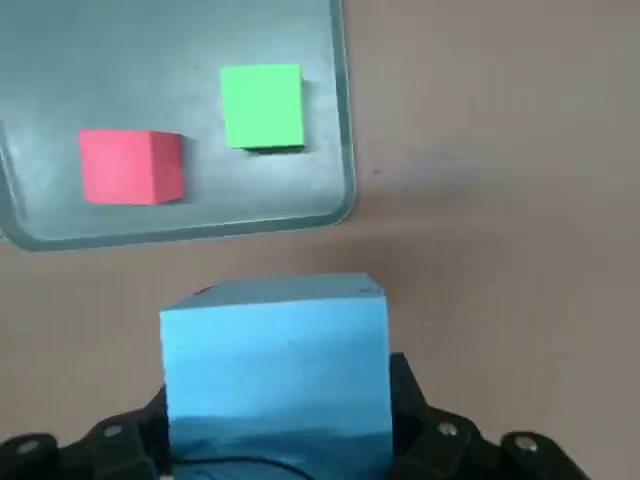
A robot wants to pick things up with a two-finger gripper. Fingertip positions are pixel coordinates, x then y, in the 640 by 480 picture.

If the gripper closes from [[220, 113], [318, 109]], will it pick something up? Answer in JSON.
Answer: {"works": true}

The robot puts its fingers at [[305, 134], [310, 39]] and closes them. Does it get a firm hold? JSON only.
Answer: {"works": false, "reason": "finger_hits_object"}

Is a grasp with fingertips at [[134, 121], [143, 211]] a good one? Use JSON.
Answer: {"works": true}

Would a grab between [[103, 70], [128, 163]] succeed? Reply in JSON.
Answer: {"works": false, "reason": "finger_hits_object"}

